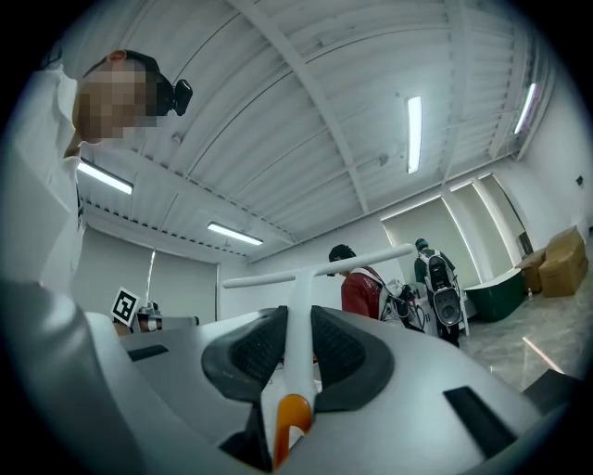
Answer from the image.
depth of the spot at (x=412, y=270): 2.25 meters
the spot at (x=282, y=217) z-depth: 2.93 meters
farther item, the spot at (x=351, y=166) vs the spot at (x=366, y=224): The spot at (x=366, y=224)
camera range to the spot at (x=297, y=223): 3.23 meters
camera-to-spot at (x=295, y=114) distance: 1.21 meters
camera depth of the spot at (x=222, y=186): 1.91 meters
